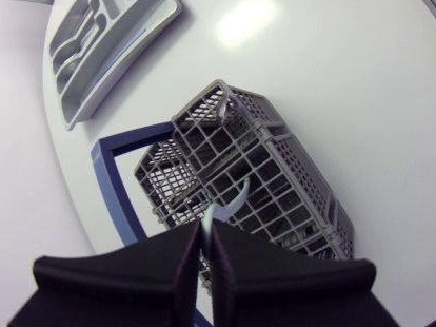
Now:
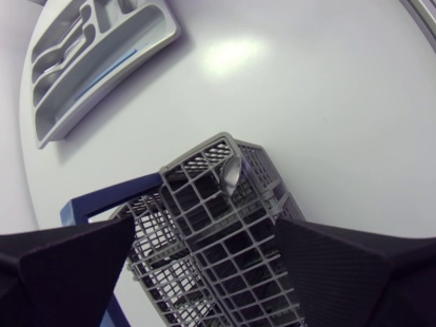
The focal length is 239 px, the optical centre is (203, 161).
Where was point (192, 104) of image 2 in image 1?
[200, 69]
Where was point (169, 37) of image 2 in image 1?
[172, 13]
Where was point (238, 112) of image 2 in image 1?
[241, 69]
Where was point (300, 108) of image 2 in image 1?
[295, 58]
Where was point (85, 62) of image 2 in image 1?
[101, 47]
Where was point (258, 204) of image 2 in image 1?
[253, 134]
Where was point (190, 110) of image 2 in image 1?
[199, 73]
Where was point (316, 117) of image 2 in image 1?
[310, 65]
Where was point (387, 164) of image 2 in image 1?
[383, 102]
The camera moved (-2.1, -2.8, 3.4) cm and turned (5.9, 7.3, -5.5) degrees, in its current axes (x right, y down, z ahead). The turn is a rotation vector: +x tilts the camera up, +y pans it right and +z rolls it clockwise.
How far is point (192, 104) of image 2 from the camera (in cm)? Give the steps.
Same point in image 1: (200, 69)
Lens distortion: too large to triangulate
Estimated depth ≈ 30.9 cm
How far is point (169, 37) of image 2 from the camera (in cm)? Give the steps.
Same point in image 1: (172, 13)
Lens distortion: too large to triangulate
Estimated depth ≈ 28.5 cm
